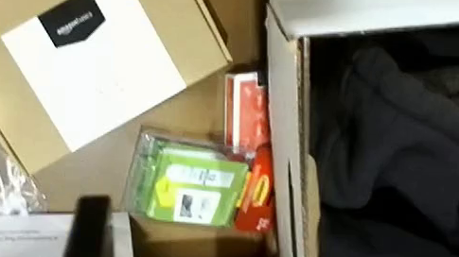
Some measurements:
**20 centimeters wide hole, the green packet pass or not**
Yes.

